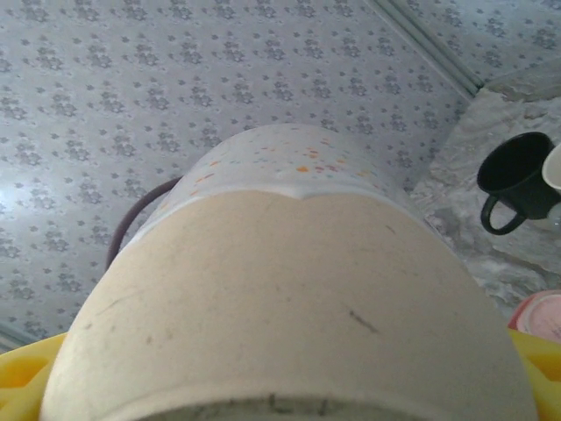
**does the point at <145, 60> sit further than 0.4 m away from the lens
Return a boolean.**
True

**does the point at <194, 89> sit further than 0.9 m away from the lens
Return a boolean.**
False

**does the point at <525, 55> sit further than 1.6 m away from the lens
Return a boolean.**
False

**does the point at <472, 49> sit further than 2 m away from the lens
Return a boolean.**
False

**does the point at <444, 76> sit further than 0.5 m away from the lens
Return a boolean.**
True

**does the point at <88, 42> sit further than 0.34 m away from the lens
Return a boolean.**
True

